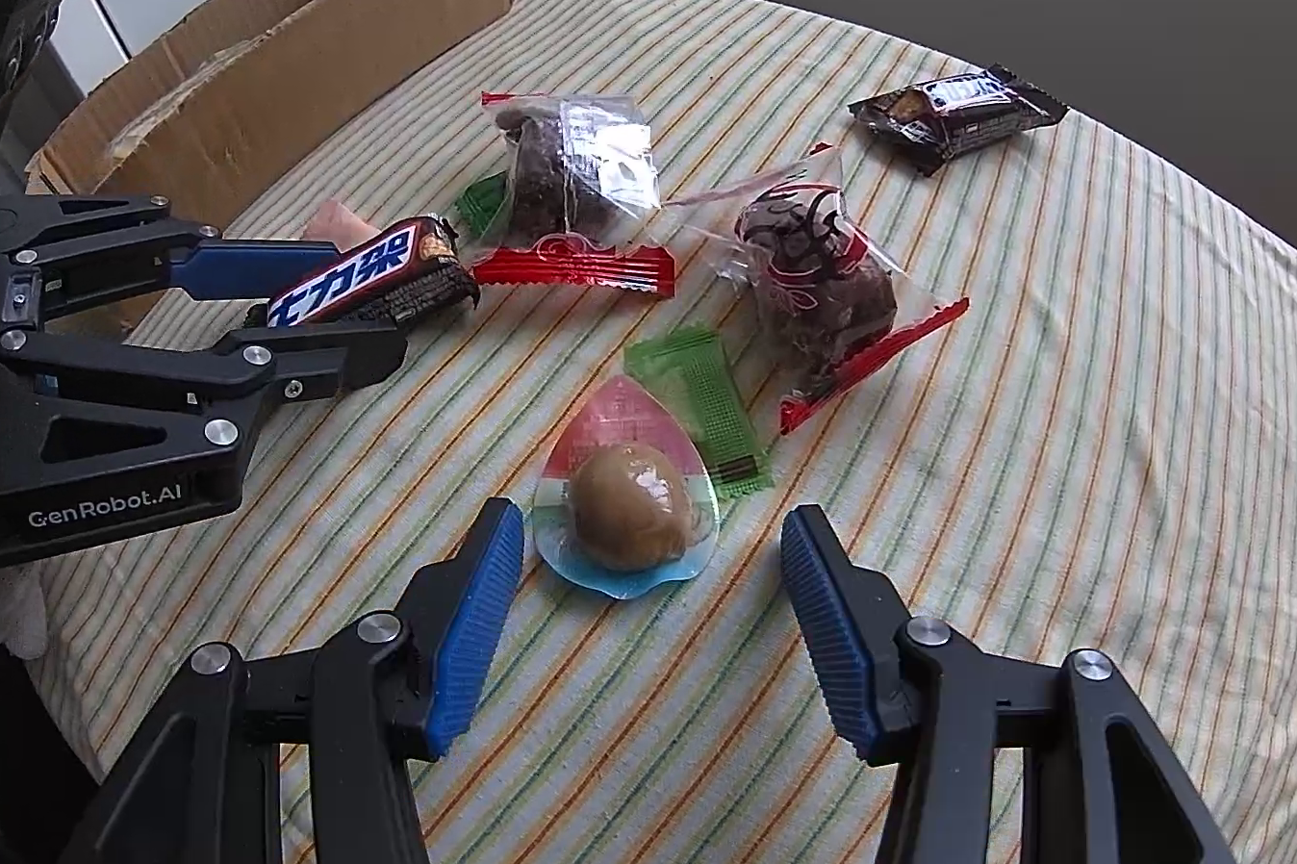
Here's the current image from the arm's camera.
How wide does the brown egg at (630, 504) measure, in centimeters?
2.5 cm.
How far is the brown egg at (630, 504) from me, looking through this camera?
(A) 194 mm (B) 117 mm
(B) 117 mm
